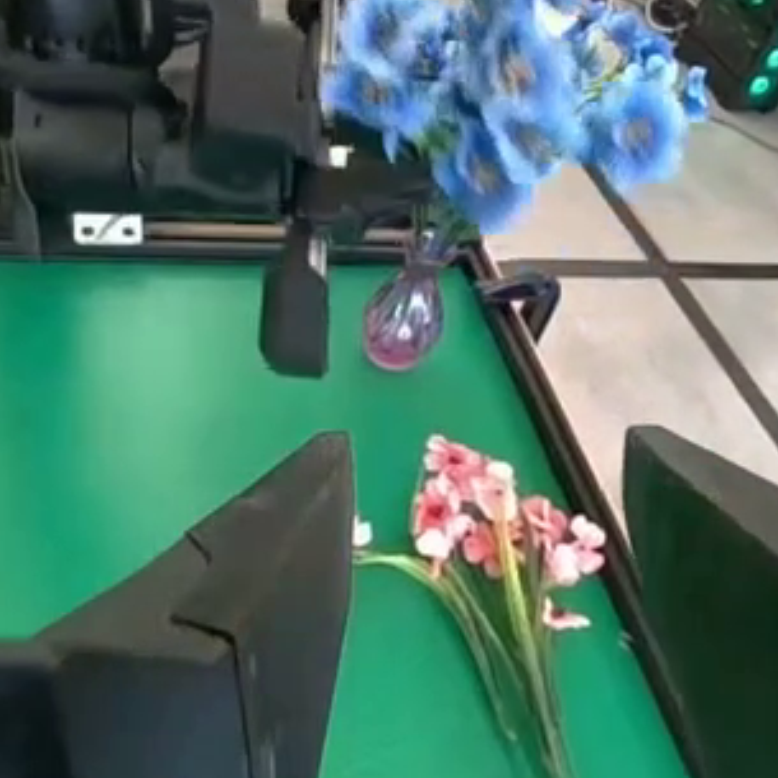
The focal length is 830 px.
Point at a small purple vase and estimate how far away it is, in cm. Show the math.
Position in the image: (406, 302)
Edges: (386, 283), (443, 323)
Span in the image = sqrt((443 - 386)**2 + (323 - 283)**2) = 70 px
Actual span ~ 5.3 cm
Depth = focal length * actual span / span in the image = 830 * 5.3 / 70 = 62.8 cm
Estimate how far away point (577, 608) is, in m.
0.532
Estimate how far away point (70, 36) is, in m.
0.335
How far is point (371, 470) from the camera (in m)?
0.567
